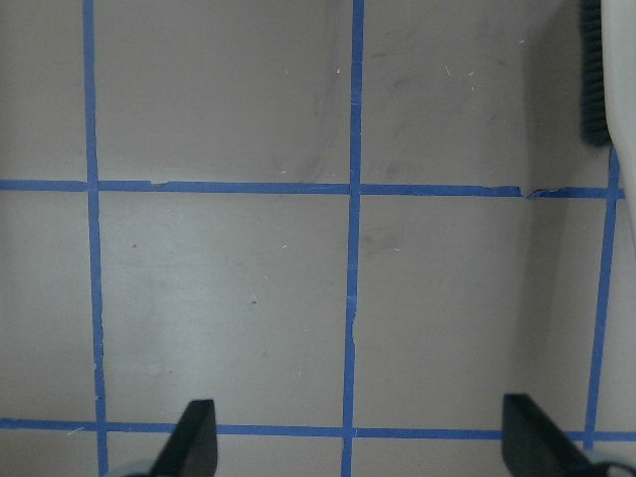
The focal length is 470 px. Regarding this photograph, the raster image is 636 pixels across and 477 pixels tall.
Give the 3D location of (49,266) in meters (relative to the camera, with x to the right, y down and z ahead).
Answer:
(-0.257, 0.027, 0.451)

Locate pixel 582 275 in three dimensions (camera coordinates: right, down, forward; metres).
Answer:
(0.250, 0.035, 0.442)

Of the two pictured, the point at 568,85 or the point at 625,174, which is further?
the point at 568,85

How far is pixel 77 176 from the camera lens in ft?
1.44

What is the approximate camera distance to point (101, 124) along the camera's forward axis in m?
0.43

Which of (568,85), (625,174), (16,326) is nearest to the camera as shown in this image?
(625,174)

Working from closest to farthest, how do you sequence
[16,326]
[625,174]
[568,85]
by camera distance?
[625,174] < [568,85] < [16,326]

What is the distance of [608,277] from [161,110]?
44.4 cm

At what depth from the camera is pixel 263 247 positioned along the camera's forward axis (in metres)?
0.44

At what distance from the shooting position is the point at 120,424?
47.1cm

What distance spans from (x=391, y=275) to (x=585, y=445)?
261mm

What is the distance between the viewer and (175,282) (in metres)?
0.45

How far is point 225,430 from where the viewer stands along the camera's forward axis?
1.539 feet

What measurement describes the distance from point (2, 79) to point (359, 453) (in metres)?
0.49

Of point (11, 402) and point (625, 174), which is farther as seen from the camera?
point (11, 402)

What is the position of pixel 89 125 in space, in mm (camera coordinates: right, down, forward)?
(-210, -104, 432)

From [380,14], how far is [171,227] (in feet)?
0.89

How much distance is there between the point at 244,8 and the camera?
417 mm

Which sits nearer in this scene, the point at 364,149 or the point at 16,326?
the point at 364,149

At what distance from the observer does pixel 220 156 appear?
17.08 inches

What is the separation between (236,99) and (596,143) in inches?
12.96

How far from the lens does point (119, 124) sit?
432 millimetres

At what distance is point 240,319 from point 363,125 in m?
0.22
